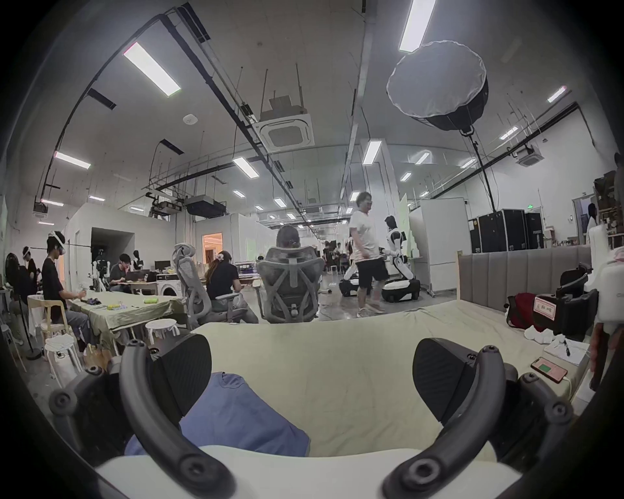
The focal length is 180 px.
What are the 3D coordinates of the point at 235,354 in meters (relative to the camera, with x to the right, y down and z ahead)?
(-0.372, 0.509, 0.758)

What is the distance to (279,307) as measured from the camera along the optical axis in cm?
145.2

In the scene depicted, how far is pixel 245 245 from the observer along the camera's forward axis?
711.1 centimetres

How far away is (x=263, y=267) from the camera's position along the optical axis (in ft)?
4.471

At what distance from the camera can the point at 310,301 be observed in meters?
1.491

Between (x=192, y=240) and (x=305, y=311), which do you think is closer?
(x=305, y=311)

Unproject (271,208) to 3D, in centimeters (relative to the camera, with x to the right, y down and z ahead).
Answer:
(-195.2, -200.3, 861.0)

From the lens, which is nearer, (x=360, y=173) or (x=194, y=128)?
(x=194, y=128)

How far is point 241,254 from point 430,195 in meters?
8.580

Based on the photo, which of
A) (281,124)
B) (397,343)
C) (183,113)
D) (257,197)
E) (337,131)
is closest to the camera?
(397,343)

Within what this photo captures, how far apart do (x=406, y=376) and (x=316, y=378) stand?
316 mm

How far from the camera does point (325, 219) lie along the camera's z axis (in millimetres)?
8597

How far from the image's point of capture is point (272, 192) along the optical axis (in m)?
7.943

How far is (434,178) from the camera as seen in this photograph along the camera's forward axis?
7018mm

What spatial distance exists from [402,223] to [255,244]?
593.2cm

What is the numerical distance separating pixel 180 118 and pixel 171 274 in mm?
4563

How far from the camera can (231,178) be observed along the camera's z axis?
23.064 ft

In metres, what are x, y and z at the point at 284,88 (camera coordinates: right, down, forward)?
(-0.713, -4.074, 3.465)

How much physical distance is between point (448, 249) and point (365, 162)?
317.4cm

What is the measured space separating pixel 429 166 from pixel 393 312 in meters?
7.263

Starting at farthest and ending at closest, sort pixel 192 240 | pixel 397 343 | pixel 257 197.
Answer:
pixel 257 197 > pixel 192 240 > pixel 397 343

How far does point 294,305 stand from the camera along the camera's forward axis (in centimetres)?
143.0

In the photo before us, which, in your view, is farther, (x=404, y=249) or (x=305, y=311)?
(x=404, y=249)
